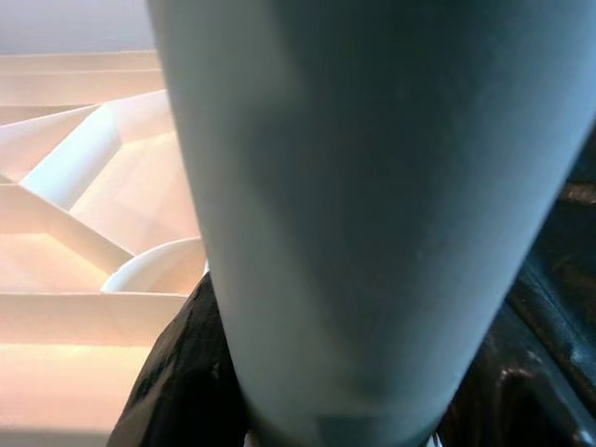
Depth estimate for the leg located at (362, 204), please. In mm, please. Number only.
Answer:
46
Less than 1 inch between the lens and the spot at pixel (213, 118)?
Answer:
No.
